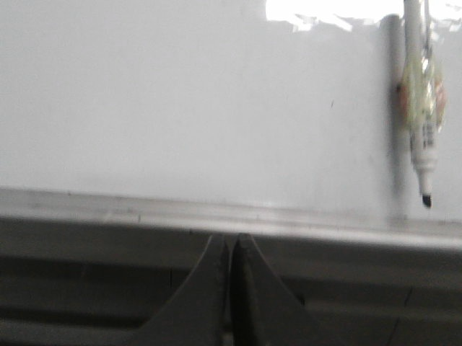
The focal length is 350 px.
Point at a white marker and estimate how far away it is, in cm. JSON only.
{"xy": [422, 93], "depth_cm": 22.6}
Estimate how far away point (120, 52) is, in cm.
24.3
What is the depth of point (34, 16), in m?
0.245
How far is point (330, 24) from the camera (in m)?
0.244
